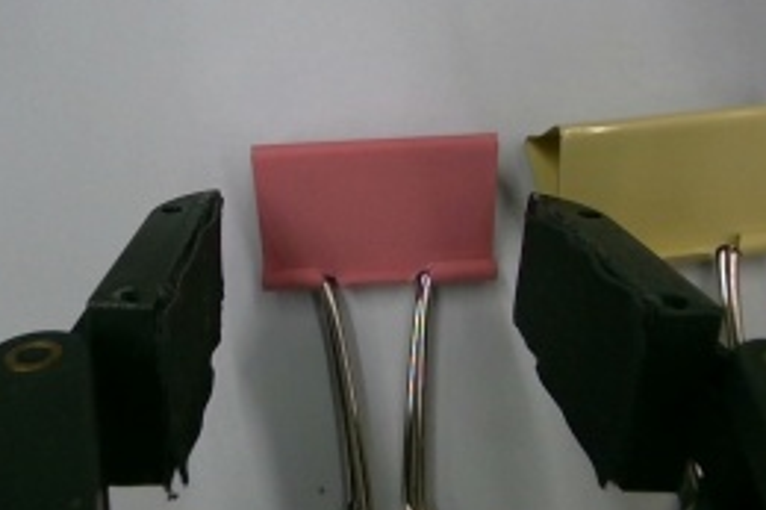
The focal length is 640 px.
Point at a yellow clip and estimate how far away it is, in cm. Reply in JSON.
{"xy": [687, 175], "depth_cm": 9.8}
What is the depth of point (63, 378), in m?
0.060
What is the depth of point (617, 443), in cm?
7.0
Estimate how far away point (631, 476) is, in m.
0.069
